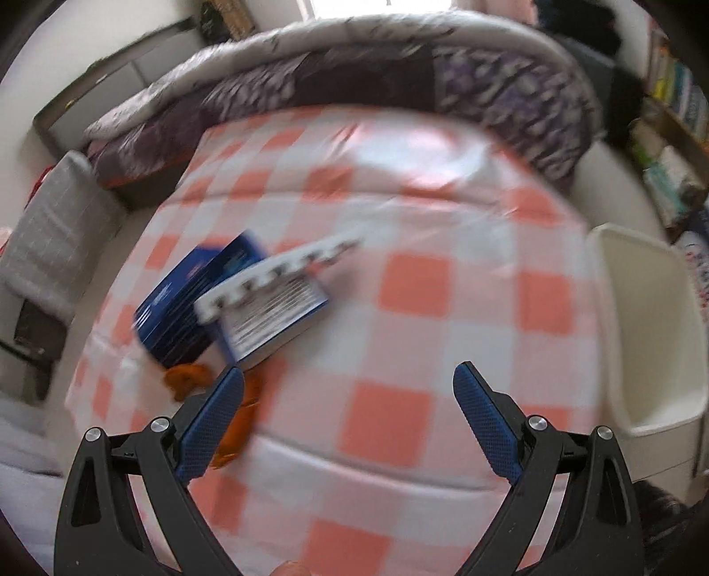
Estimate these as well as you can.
the blue-and-white package width (real) = 4.8cm
measured depth of the blue box = 21.0cm
